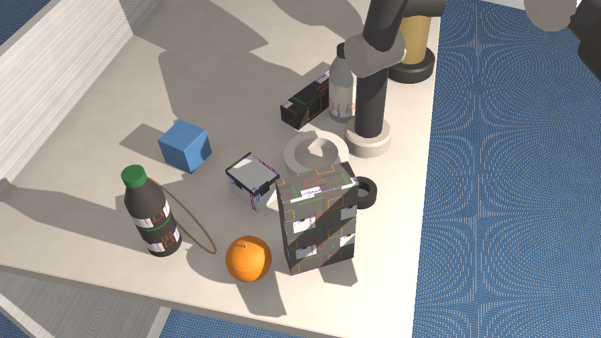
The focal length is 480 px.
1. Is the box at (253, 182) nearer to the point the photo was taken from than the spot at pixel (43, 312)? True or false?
True
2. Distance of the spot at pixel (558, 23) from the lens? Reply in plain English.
Estimated at 50.7 centimetres.
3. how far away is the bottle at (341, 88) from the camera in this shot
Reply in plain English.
It's roughly 84.7 centimetres from the lens.
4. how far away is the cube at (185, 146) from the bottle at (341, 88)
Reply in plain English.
About 28.7 centimetres apart.
